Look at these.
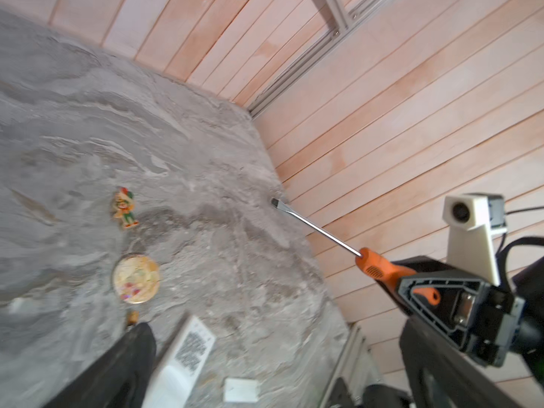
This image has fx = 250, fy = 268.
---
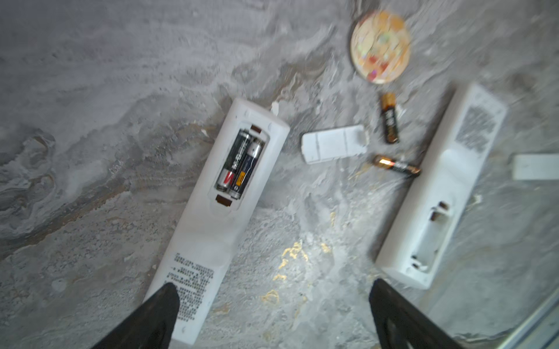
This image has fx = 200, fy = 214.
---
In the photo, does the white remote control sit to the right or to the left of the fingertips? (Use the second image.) right
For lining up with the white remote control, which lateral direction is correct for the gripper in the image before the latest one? left
